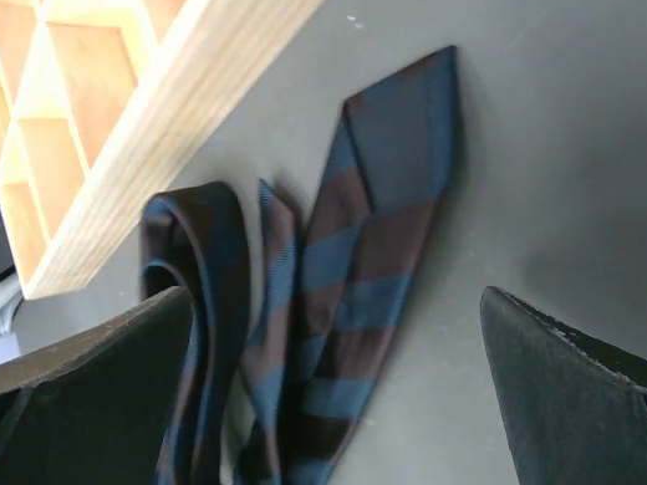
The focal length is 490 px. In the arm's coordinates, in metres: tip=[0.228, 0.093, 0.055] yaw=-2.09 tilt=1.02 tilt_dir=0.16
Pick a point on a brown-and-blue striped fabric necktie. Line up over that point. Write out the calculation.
Brown-and-blue striped fabric necktie: pixel (310, 362)
Going straight down, the gripper lands at: (401, 278)
Gap right in the image ≈ -0.063 m
Gap up in the image ≈ -0.055 m
Image right, in the arm's axes = (cos(yaw), sin(yaw)) = (cos(-2.09), sin(-2.09)) = (-0.496, -0.868)
Image up, in the arm's axes = (-sin(yaw), cos(yaw)) = (0.868, -0.496)
Move = gap right * image right + gap up * image up = -0.063 * (-0.496, -0.868) + (-0.055) * (0.868, -0.496) = (-0.016, 0.082) m
Goal = tip + move = (0.228, 0.093) + (-0.016, 0.082) = (0.212, 0.175) m
Length of the move = sqrt((-0.016)^2 + 0.082^2) = 0.084 m
Already lined up (within 0.02 m)? 0.084 >= 0.02, so no
